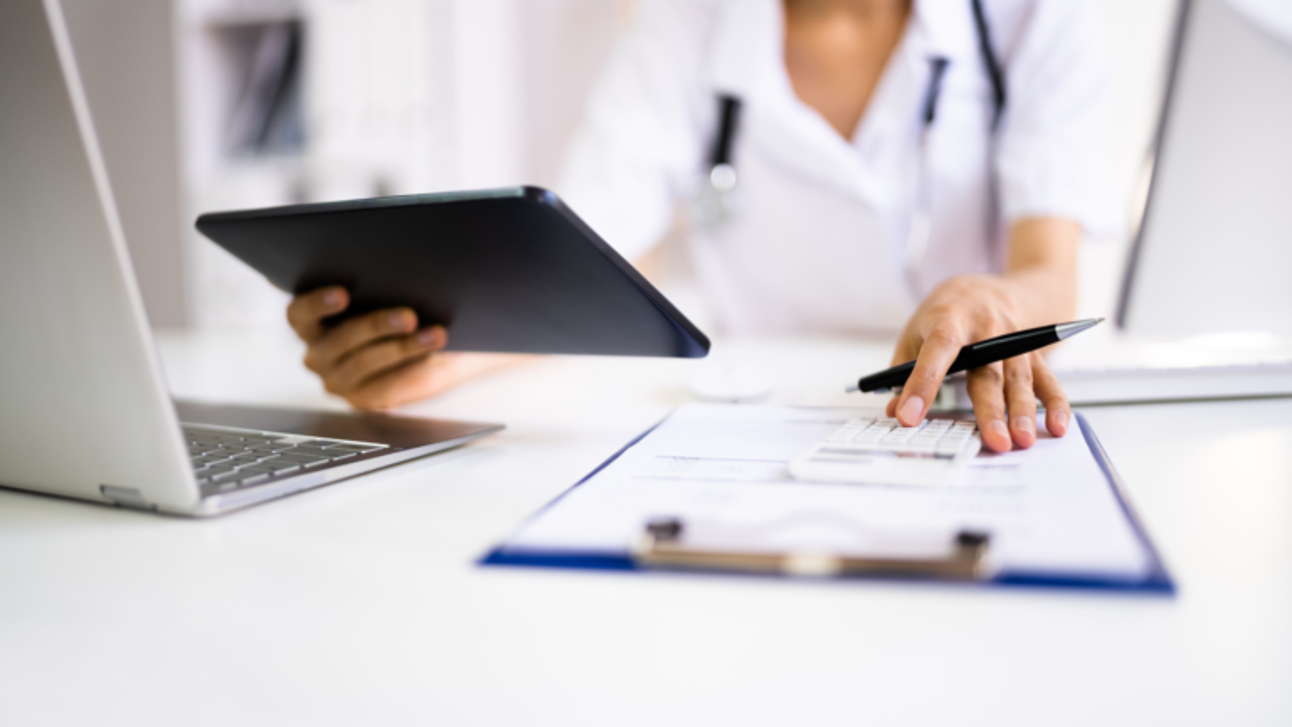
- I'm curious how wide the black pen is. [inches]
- 0.5 inches.
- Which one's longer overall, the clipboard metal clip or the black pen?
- The black pen.
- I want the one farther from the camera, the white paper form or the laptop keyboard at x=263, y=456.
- The laptop keyboard.
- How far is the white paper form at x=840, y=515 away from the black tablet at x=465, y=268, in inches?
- 9.6 inches.
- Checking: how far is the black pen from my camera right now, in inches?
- 18.7 inches.
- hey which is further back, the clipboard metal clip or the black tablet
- The black tablet.
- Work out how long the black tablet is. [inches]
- 10.5 inches.
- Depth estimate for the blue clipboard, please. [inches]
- 10.8 inches.
